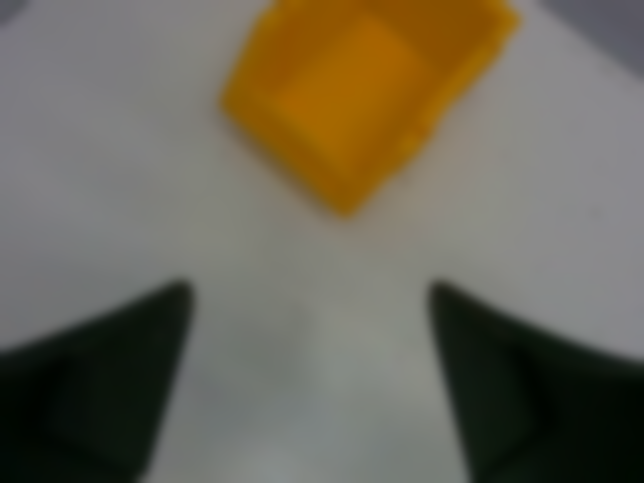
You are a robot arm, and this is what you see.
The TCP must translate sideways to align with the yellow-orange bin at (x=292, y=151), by 15 mm to the left.
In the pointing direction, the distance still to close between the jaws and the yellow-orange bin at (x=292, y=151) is 143 mm.
